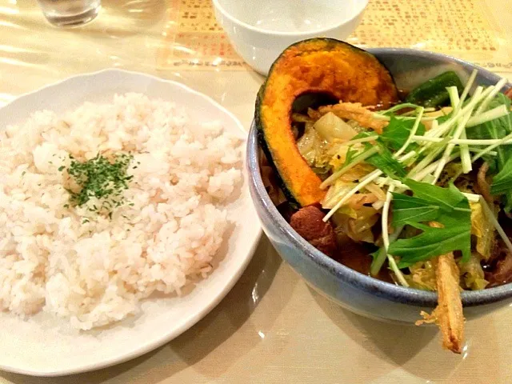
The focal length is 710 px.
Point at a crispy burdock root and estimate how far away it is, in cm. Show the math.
Location: (448, 302)
Opposite edges: (438, 224), (451, 350)
Size in pixels = √((451 − 438)² + (350 − 224)²) = 127 px
Physical size ≈ 6.6 cm
Depth = focal length × physical size / size in pixels = 710 × 6.6 / 127 = 36.9 cm
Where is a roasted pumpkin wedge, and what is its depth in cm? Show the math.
Location: (314, 78)
Opposite edges: (274, 166), (349, 45)
Size in pixels = √((349 − 274)² + (166 − 45)²) = 142 px
Physical size ≈ 9.4 cm
Depth = focal length × physical size / size in pixels = 710 × 9.4 / 142 = 47.0 cm
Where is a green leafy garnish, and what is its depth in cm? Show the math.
Location: (431, 211)
Opposite edges: (394, 255), (462, 194)
Size in pixels = √((462 − 394)² + (255 − 194)²) = 91 px
Physical size ≈ 5.1 cm
Depth = focal length × physical size / size in pixels = 710 × 5.1 / 91 = 39.8 cm
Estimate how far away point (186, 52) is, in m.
0.695
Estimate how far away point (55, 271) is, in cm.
50.4
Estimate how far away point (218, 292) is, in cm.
47.2
